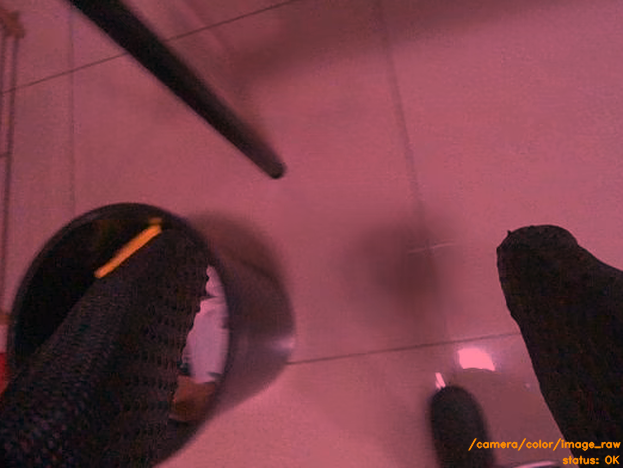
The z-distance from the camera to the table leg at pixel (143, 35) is 29 cm.
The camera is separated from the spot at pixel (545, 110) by 58 cm.
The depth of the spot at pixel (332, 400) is 59 cm.
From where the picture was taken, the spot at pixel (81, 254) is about 46 cm away.
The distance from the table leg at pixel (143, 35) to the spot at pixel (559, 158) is 49 cm.
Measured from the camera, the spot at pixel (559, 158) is 57 cm away.
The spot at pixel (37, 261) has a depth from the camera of 45 cm.
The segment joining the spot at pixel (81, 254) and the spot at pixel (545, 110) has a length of 55 cm.
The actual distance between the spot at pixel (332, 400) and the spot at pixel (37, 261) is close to 36 cm.
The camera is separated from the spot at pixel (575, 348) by 7 cm.
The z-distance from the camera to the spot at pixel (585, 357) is 7 cm.
